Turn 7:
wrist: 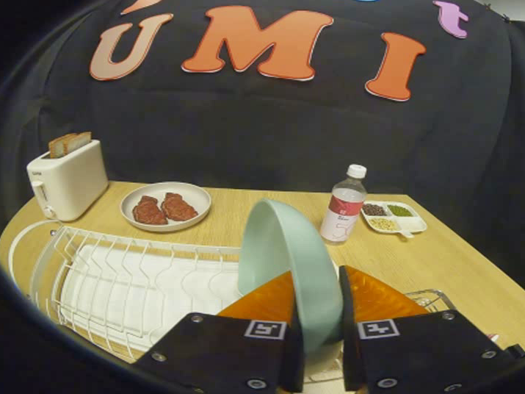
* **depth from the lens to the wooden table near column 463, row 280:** 298 millimeters.
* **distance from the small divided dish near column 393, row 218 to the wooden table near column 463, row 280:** 237 millimeters.
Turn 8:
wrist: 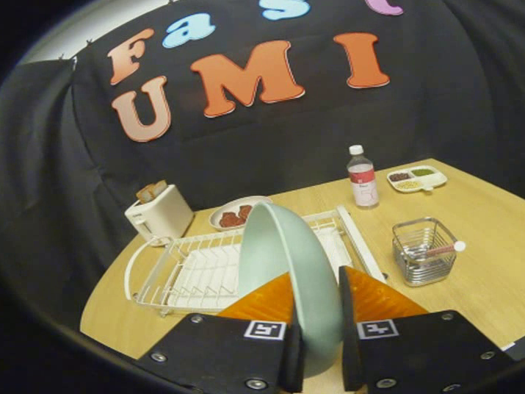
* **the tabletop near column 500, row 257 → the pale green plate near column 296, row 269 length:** 364 millimeters.
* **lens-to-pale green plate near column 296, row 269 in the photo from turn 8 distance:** 106 millimeters.
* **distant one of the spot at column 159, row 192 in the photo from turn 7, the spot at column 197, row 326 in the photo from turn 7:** The spot at column 159, row 192 in the photo from turn 7.
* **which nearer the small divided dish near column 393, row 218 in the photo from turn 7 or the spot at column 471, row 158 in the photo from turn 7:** The small divided dish near column 393, row 218 in the photo from turn 7.
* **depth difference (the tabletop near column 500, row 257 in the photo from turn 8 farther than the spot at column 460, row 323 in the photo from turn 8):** 166 millimeters.
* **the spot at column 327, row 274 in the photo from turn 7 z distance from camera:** 104 millimeters.
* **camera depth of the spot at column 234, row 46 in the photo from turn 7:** 470 millimeters.
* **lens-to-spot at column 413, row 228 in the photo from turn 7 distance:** 452 millimeters.
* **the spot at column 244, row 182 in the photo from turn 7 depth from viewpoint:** 654 millimeters.
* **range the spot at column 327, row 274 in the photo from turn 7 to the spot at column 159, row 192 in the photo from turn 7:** 514 millimeters.
